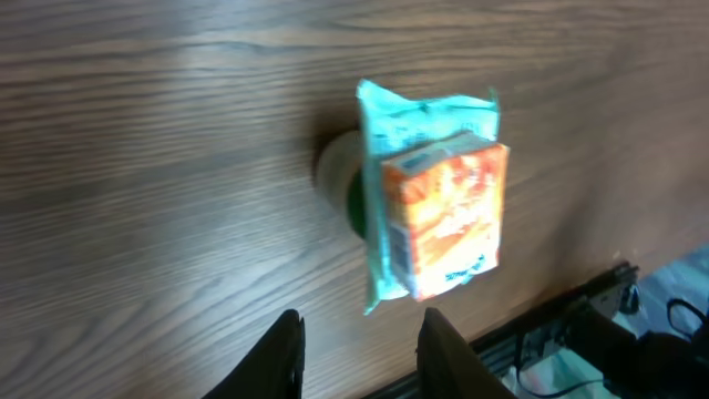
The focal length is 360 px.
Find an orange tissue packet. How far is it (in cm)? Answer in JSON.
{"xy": [444, 177], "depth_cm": 15.6}
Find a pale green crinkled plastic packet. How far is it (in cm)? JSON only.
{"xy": [404, 123], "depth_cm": 16.7}
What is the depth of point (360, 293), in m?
0.336
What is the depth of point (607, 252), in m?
0.514
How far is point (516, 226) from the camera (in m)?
0.402
